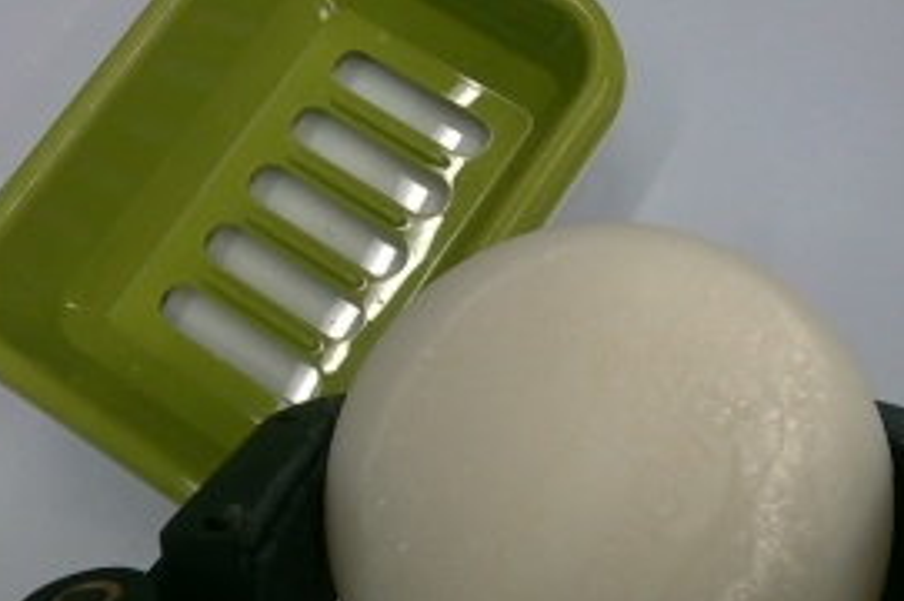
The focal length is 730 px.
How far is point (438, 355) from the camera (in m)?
0.080
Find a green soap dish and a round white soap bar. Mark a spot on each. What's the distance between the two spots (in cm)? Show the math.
Green soap dish: at (301, 145), depth ≈ 17.2 cm
Round white soap bar: at (612, 505), depth ≈ 7.4 cm
Difference across the image ≈ 9.5 cm
Depth difference = 17.2 − 7.4 = 9.8 cm
Distance = √(difference across the image² + depth difference²) = √(9.5² + 9.8²) = 13.6 cm
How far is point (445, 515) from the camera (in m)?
0.075
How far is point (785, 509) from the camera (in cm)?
7.4
